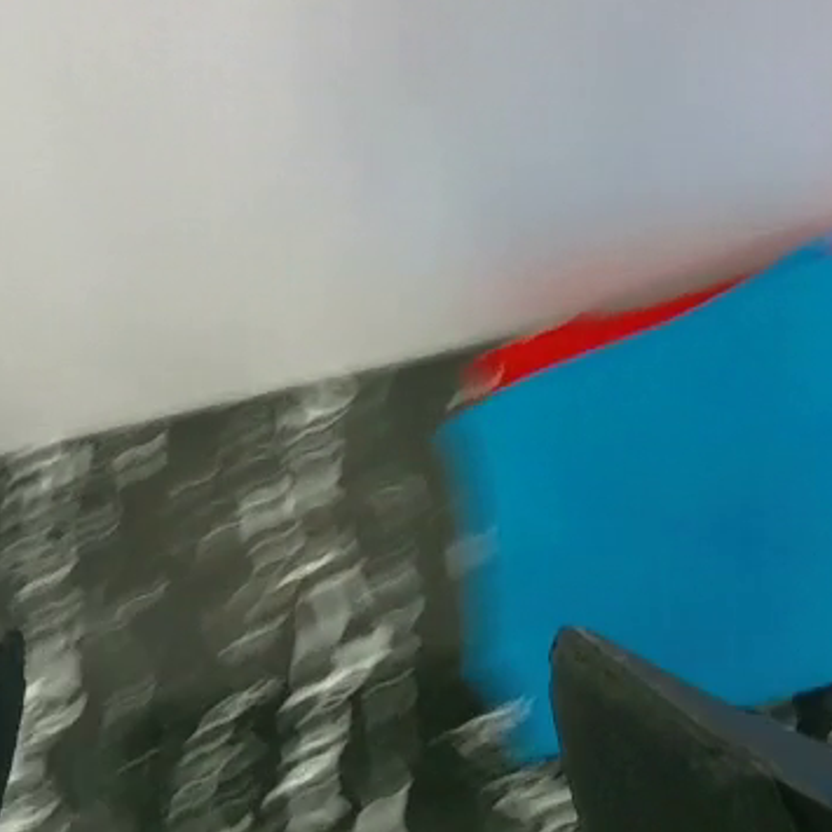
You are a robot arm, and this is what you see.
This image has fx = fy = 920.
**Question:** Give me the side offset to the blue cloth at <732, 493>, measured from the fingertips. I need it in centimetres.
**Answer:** Right 22.0 centimetres.

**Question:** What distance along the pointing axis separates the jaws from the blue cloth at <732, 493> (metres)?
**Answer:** 0.224 metres.

